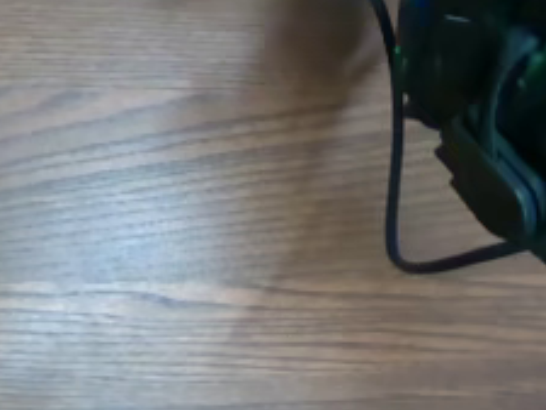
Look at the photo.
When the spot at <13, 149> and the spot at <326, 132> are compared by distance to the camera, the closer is the spot at <13, 149>.
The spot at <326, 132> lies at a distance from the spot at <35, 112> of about 18.9 cm.
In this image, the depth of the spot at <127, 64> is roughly 49.2 cm.
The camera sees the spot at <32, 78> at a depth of 46.9 cm.
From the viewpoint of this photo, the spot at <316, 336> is 50.3 cm away.
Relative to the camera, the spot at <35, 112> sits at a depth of 46.6 cm.
